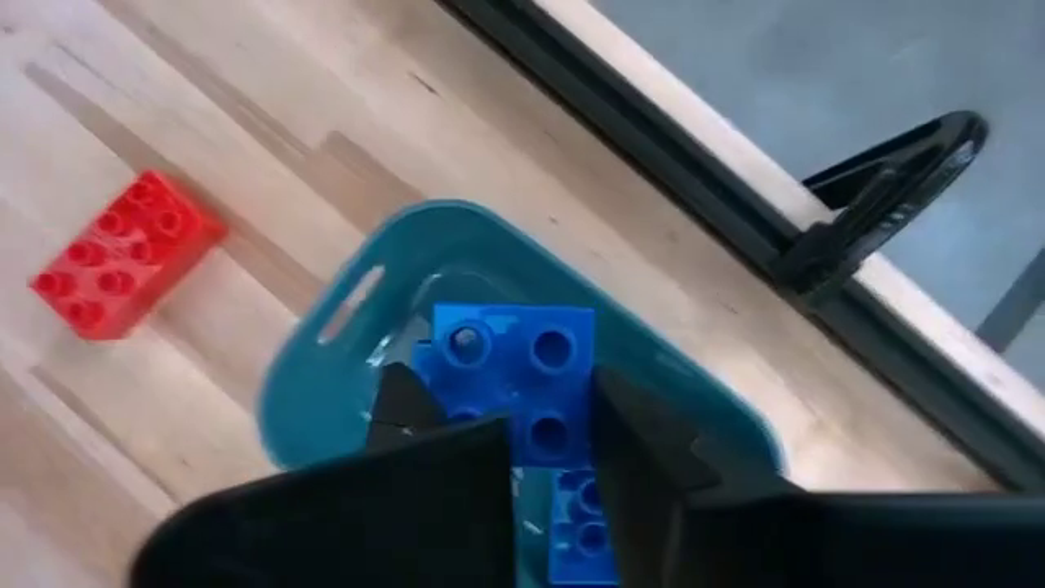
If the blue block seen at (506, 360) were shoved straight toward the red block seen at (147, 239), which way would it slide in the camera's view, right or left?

left

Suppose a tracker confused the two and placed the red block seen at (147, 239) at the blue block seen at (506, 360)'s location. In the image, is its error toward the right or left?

right

